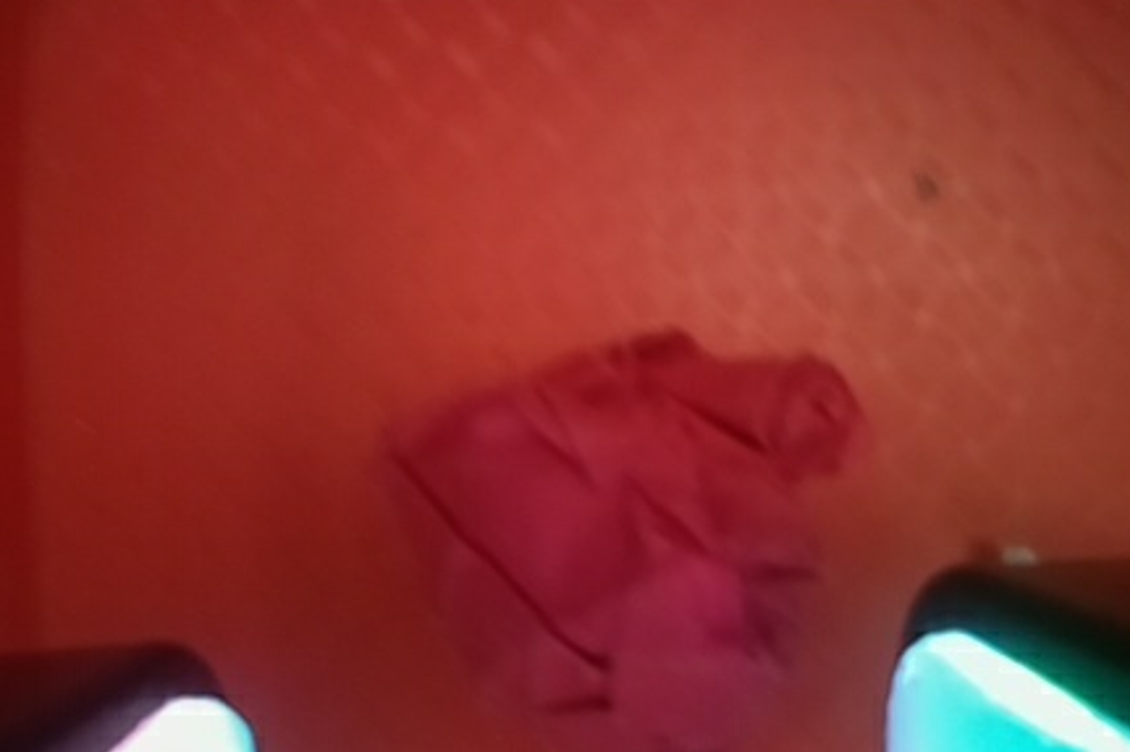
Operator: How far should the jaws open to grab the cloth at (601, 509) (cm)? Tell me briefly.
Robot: Something like 6.2 cm.
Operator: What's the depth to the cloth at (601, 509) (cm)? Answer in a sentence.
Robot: The camera is 12.2 cm from the cloth at (601, 509).
